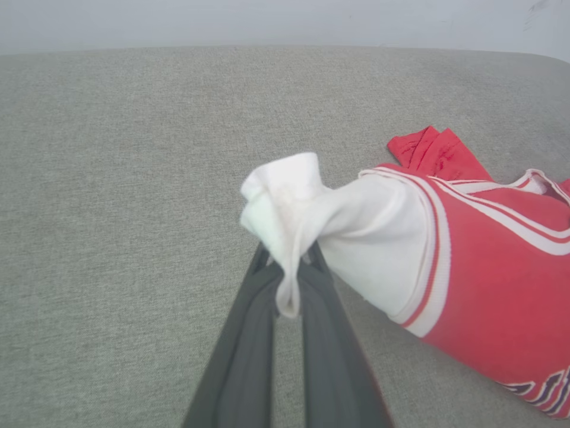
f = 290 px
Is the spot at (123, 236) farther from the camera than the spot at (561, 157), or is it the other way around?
I think the spot at (561, 157).
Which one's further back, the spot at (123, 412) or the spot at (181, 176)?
That's the spot at (181, 176).
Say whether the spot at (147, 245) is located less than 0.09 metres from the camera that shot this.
no
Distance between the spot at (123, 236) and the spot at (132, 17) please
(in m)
I'd say 0.425 metres.
